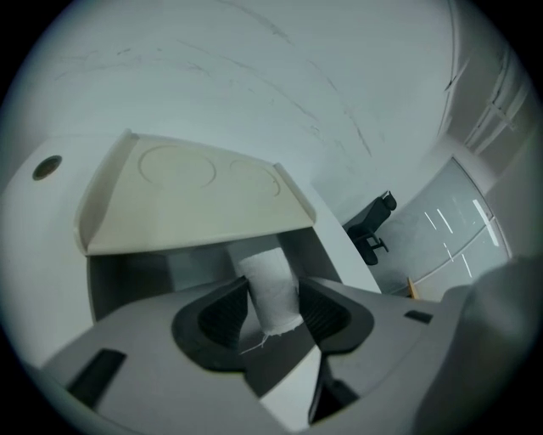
Estimate how far from the lens the white roll seen at (270,289) is.
Answer:
0.086 metres
Find the distance between the lid seen at (187,200) and the camera.
Answer:
0.089 metres
pixel (169,234) further than 0.1 metres from cam
Reply YES or NO.
Answer:
NO
Give me the range from the camera to pixel (275,146).
Answer:
0.332 metres
